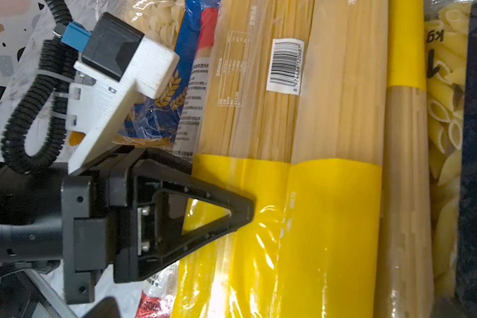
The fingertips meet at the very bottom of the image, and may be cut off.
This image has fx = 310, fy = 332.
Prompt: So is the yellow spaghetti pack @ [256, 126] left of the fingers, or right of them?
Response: The answer is left.

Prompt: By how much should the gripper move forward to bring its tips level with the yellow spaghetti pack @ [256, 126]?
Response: The yellow spaghetti pack @ [256, 126] is 128 millimeters ahead.

